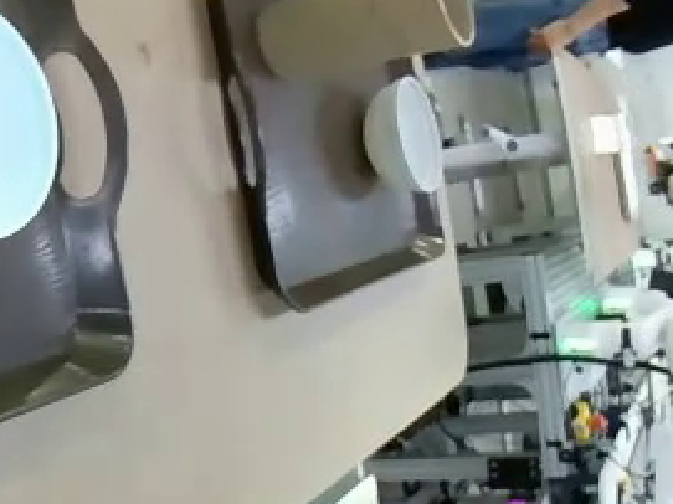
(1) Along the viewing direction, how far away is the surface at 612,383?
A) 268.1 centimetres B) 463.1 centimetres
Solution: A) 268.1 centimetres
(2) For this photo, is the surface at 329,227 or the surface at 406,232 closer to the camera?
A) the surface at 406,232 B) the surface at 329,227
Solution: B) the surface at 329,227
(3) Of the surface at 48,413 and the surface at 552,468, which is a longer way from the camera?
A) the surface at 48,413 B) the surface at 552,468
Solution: B) the surface at 552,468
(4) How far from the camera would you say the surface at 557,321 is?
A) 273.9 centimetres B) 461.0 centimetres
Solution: A) 273.9 centimetres
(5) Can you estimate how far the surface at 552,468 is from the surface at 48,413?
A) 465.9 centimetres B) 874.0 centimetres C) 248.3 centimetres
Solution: C) 248.3 centimetres
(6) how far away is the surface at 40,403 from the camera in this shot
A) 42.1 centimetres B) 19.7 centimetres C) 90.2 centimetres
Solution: A) 42.1 centimetres
